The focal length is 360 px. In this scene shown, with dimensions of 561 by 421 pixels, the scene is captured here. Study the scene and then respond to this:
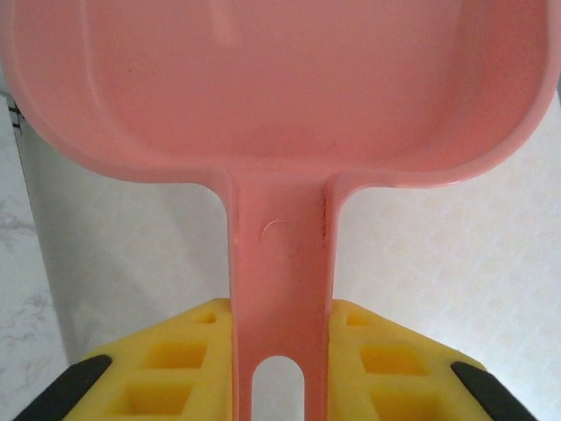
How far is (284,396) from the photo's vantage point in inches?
25.24

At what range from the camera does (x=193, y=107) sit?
117 mm

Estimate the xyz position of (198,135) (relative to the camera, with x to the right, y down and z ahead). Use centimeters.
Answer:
(-2.7, -2.5, 11.8)

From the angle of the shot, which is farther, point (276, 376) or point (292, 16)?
point (276, 376)

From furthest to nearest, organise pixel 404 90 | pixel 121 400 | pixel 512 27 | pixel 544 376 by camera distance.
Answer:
1. pixel 544 376
2. pixel 404 90
3. pixel 512 27
4. pixel 121 400

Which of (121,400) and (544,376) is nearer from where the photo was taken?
(121,400)

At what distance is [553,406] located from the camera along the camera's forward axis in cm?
62.7

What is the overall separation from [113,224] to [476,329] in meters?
0.686

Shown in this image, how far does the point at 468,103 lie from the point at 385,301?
580 millimetres

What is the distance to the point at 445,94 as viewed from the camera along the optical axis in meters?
0.116

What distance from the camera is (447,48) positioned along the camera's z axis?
0.381ft

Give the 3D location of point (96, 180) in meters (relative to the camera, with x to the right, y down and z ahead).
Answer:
(-0.346, -0.056, 0.668)

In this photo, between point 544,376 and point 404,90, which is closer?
point 404,90

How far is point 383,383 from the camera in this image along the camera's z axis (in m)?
0.061

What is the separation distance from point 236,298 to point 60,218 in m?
0.715

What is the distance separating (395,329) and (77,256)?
0.724 meters

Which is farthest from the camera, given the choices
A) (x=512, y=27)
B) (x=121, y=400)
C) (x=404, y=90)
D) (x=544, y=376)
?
(x=544, y=376)

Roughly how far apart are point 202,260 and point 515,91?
60.9 cm

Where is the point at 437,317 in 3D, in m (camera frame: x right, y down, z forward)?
(0.279, 0.189, 0.634)

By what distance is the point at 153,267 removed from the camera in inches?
26.00

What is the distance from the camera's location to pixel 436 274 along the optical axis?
63.3 centimetres

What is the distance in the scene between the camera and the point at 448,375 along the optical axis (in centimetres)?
6.3

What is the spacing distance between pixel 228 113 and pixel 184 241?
0.567 metres
